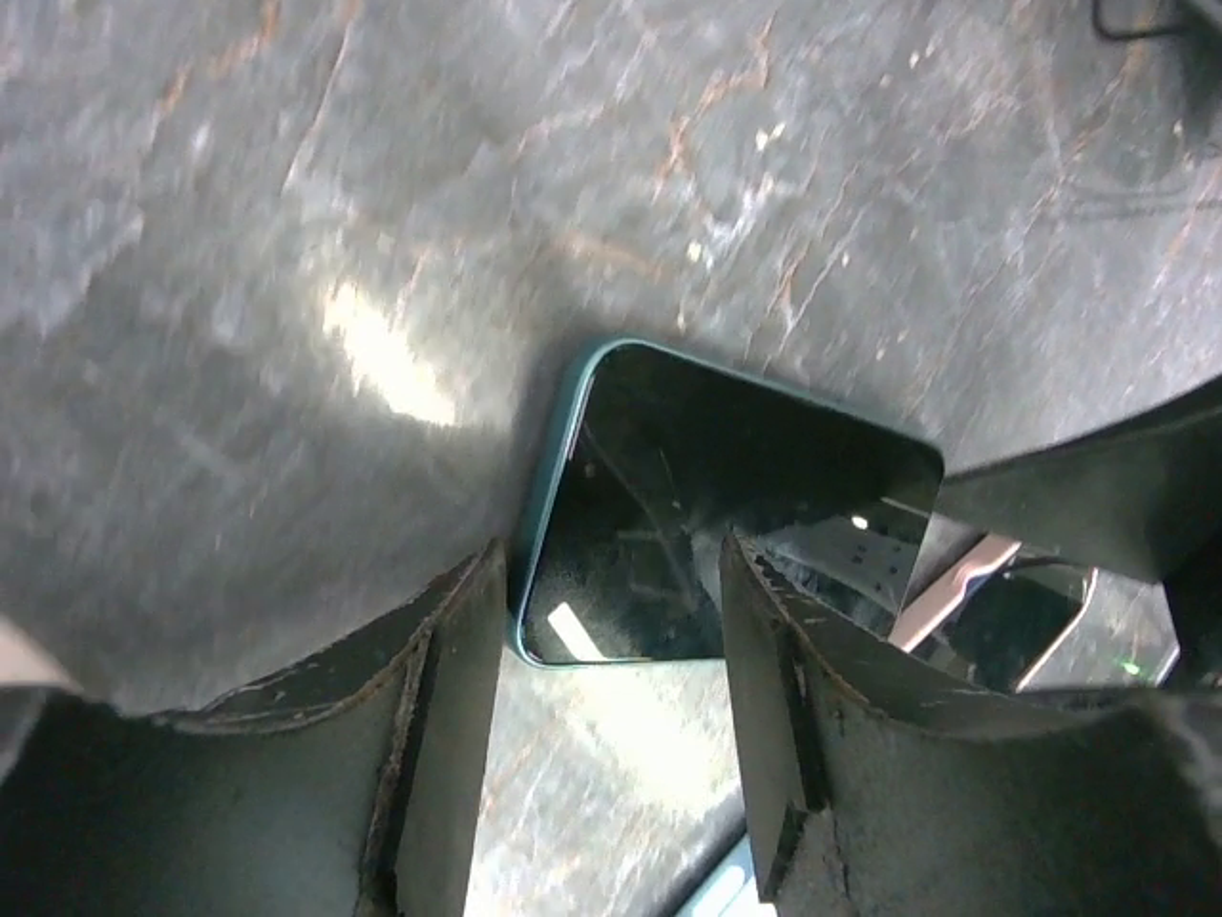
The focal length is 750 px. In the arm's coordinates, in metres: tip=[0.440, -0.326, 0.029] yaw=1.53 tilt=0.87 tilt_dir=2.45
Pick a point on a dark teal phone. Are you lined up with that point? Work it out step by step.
Dark teal phone: pixel (673, 449)
Going straight down, the gripper lands at: (585, 542)
Gap right in the image ~ 0.023 m
Gap up in the image ~ 0.017 m
Image right, in the arm's axes = (cos(yaw), sin(yaw)) = (cos(1.53), sin(1.53)) = (0.041, 0.999)
Image up, in the arm's axes = (-sin(yaw), cos(yaw)) = (-0.999, 0.041)
Move = gap right * image right + gap up * image up = 0.023 * (0.041, 0.999) + 0.017 * (-0.999, 0.041) = (-0.016, 0.024) m
Goal = tip + move = (0.440, -0.326) + (-0.016, 0.024) = (0.424, -0.302) m
Length of the move = sqrt((-0.016)**2 + 0.024**2) = 0.029 m
Lined up (within 0.02 m)? 0.029 >= 0.02, so no
